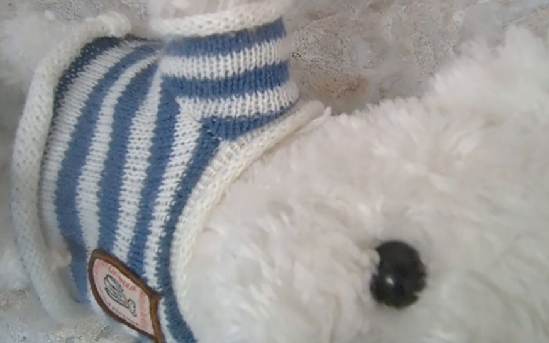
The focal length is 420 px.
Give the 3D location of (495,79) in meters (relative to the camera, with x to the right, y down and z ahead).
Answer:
(0.060, -0.023, 0.110)

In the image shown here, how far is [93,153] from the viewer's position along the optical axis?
0.149 meters

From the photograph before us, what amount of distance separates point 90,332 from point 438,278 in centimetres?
21.6

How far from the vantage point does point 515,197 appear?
90mm

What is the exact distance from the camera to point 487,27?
0.254 meters

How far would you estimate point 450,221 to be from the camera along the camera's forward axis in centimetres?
9.1

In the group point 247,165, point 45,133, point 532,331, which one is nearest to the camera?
point 532,331

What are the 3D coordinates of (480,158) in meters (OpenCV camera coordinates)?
(0.048, -0.003, 0.097)

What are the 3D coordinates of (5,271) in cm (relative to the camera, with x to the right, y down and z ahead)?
(-15.8, 5.3, 26.8)

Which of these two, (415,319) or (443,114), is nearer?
(415,319)

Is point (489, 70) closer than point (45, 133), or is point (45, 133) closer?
point (489, 70)

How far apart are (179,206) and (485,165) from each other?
0.085 metres

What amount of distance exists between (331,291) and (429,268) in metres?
0.021

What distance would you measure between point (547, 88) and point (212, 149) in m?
0.093

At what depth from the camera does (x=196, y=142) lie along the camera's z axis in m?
0.131

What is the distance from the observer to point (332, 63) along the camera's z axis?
0.269 m

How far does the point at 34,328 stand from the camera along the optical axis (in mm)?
254

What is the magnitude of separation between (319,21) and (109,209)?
19.2 cm

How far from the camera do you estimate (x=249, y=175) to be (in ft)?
0.401

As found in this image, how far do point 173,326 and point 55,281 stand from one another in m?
0.065

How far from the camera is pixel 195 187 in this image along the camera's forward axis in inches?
5.05

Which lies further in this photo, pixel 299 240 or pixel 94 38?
pixel 94 38

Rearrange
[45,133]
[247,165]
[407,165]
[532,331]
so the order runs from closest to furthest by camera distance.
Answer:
[532,331] → [407,165] → [247,165] → [45,133]
